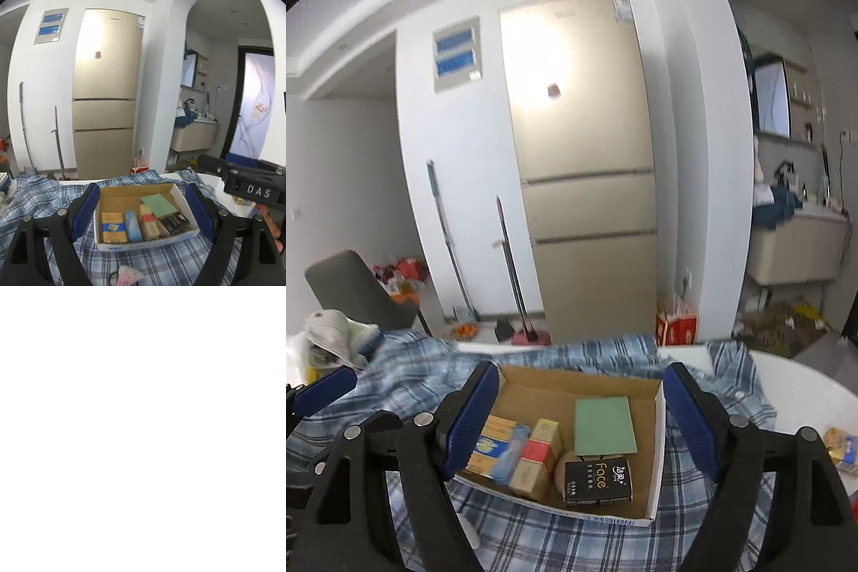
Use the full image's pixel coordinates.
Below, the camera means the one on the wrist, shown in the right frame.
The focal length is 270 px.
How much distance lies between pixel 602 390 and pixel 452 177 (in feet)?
5.27

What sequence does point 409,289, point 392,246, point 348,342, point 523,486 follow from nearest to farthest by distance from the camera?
1. point 523,486
2. point 348,342
3. point 409,289
4. point 392,246

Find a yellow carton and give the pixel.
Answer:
(846,449)

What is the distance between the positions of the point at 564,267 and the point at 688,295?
782mm

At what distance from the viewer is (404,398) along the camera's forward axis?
350 mm

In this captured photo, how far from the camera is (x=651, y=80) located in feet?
3.83

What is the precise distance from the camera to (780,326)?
1420 millimetres

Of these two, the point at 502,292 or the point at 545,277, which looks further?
the point at 502,292

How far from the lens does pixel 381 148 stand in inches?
92.48

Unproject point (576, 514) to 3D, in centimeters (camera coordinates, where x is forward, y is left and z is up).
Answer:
(18.6, -0.3, -21.3)

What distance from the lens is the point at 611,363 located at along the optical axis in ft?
1.34

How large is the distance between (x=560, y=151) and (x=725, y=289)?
102.9cm

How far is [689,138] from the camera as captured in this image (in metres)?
1.11

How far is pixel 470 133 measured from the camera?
4.413ft

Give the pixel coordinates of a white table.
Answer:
(813, 396)

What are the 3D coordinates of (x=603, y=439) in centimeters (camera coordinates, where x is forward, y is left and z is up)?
(27.7, -3.6, -17.7)

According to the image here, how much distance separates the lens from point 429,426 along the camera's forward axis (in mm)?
65

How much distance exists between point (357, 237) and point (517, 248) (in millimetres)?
2072

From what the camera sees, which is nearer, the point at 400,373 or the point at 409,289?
the point at 400,373
